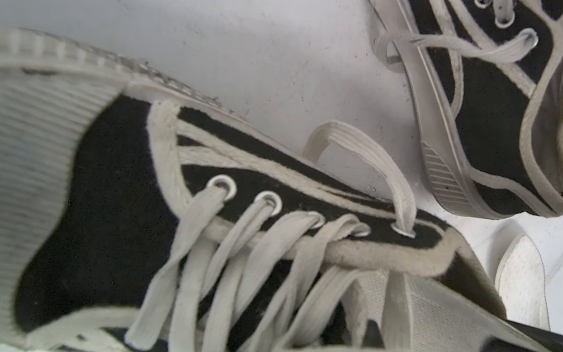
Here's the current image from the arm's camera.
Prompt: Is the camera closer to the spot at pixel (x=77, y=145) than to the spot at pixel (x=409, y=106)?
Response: Yes

